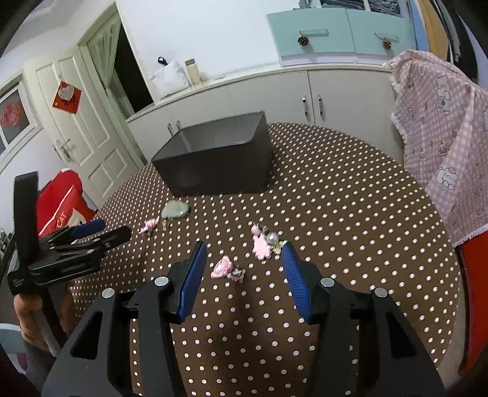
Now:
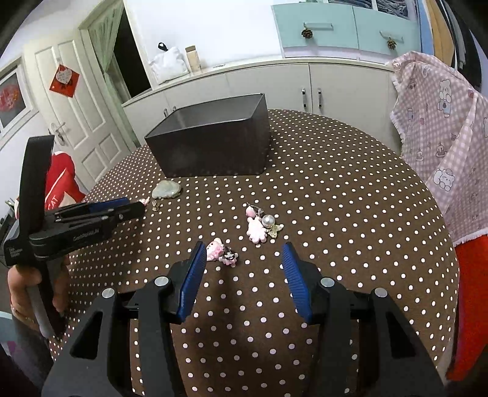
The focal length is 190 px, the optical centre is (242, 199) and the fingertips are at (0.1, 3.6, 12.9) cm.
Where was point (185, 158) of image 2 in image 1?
[191, 178]
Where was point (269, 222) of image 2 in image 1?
[273, 240]
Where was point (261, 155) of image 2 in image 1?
[264, 173]
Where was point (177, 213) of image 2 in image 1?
[187, 233]
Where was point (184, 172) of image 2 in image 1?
[192, 191]
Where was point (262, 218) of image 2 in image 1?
[267, 236]
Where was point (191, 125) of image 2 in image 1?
[196, 148]
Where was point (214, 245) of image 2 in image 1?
[223, 263]
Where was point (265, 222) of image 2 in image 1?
[269, 240]
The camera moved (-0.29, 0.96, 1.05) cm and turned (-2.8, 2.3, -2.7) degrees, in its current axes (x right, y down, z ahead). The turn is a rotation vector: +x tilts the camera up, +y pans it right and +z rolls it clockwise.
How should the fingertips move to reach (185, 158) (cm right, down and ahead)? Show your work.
Match in image 1: (191, 178)
Lens distortion: small
Without the rotation = (191, 178) rotated by (2.8, -2.3, 2.7) degrees = (184, 166)
Parallax in y = 166 - 158 = 8 px, too small to triangulate
Depth by eye ≈ 21.6 cm
Right of the camera ≈ -6.9 cm
Down from the camera ≈ -5.0 cm
Offset = (right, down, depth) - fingertips = (-6.9, -5.0, 21.6) - (0.1, 3.6, 12.9) = (-7.0, -8.6, 8.7) cm
Between the fingers? no
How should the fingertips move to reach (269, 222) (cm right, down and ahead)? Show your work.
Match in image 1: (273, 240)
Lens distortion: small
Without the rotation = (273, 240) rotated by (2.8, -2.3, 2.7) degrees = (263, 231)
Parallax in y = 231 - 222 = 9 px, too small to triangulate
Depth by eye ≈ 15.3 cm
Right of the camera = (x - centre x) × depth / focal length = (269 - 242) × 15.3 / 190 = 2.2 cm
Down from the camera = (y - centre y) × depth / focal length = (222 - 199) × 15.3 / 190 = 1.9 cm
Offset = (right, down, depth) - fingertips = (2.2, 1.9, 15.3) - (0.1, 3.6, 12.9) = (2.1, -1.7, 2.4) cm
Between the fingers? no
